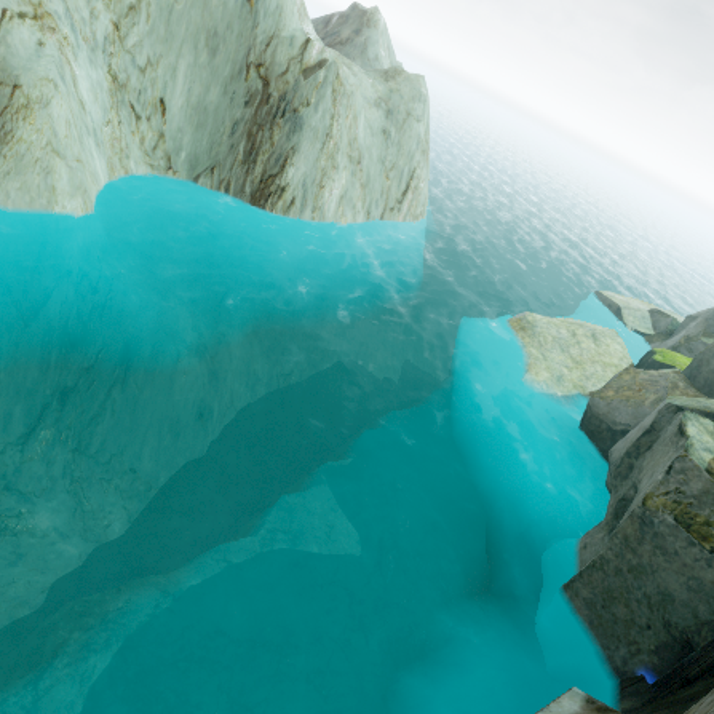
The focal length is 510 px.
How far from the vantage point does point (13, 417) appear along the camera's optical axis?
52.9 feet

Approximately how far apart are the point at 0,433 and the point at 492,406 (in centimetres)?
1523

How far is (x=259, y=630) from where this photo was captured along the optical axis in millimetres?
12228

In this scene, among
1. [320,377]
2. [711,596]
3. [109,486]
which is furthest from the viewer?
[320,377]

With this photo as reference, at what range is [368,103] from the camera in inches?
893

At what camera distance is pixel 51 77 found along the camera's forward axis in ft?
43.8

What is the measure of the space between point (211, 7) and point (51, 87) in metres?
7.06

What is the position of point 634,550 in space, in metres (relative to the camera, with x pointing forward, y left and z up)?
(9.96, -5.36, -3.65)

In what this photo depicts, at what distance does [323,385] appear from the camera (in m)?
24.4

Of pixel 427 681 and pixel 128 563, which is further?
pixel 128 563

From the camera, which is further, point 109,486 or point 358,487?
point 109,486

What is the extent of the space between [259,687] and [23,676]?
436 centimetres

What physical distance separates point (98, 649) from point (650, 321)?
29778 mm

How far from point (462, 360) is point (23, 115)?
1672cm

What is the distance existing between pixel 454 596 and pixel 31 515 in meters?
12.5

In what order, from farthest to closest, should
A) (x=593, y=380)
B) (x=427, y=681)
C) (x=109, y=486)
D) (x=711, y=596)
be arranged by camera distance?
(x=593, y=380) → (x=109, y=486) → (x=427, y=681) → (x=711, y=596)

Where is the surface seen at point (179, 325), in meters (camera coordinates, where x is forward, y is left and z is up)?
(18.21, 6.10, 1.22)

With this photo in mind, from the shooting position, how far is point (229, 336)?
20.1m

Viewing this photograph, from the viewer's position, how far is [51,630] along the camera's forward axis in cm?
1174

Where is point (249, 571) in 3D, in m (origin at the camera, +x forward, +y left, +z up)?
(13.17, 2.51, -5.04)

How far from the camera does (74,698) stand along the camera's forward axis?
10.2 metres

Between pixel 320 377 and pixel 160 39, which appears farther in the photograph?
pixel 320 377

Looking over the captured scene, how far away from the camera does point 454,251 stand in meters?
57.0
